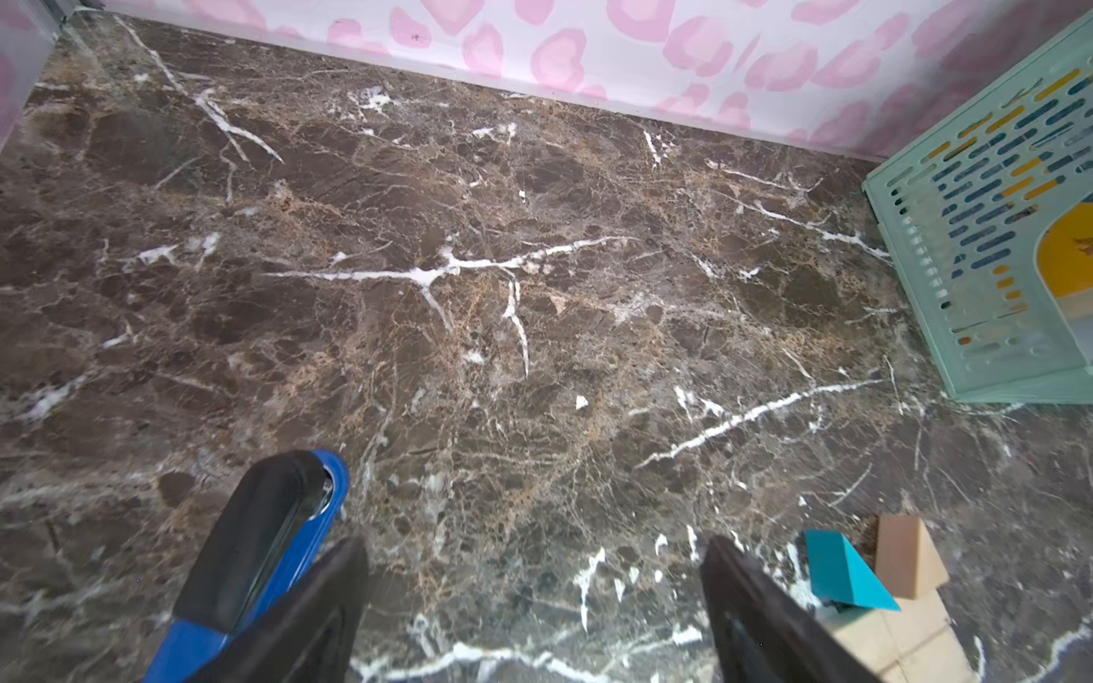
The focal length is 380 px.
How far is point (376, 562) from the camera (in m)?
0.213
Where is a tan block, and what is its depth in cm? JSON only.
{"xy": [916, 624], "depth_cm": 27.2}
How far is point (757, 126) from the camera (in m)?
0.440
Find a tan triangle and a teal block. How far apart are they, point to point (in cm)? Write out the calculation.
Tan triangle: at (912, 572), depth ≈ 27.4 cm
Teal block: at (844, 579), depth ≈ 25.7 cm
Offset across the image ≈ 6.3 cm
Depth offset = 27.4 − 25.7 = 1.7 cm
Distance = √(offset across the image² + depth offset²) = √(6.3² + 1.7²) = 6.5 cm
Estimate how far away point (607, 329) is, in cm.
30.5
